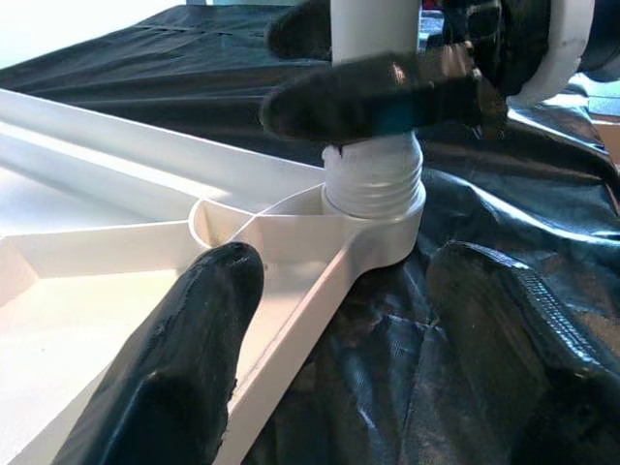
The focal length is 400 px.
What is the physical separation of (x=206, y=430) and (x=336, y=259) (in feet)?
0.350

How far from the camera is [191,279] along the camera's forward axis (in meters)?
0.077

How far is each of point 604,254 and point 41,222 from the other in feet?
1.097

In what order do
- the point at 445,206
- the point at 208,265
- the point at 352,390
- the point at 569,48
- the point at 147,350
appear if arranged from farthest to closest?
the point at 445,206, the point at 352,390, the point at 569,48, the point at 208,265, the point at 147,350

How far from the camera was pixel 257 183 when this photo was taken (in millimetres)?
230

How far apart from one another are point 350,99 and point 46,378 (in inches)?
6.85

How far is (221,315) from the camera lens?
0.075 metres

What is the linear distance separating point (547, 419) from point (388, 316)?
0.121 m

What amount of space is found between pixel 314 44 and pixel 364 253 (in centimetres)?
10.4

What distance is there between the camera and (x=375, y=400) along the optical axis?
152 millimetres

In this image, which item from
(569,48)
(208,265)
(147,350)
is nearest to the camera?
(147,350)

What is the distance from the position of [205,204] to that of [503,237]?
0.161 m

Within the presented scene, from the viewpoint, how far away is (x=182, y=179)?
257 millimetres

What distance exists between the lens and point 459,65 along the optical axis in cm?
12.1

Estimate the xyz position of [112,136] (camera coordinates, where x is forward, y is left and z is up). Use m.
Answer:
(0.280, 0.143, 0.068)

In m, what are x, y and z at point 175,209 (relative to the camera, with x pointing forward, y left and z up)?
(0.233, 0.082, 0.013)

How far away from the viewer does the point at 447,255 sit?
0.095m

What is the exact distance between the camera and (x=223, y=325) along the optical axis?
0.246 feet

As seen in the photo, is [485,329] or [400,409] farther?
[400,409]

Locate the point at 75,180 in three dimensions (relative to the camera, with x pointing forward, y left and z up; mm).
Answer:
(277, 169, 36)

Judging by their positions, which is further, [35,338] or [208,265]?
[35,338]

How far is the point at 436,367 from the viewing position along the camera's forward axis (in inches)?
6.32
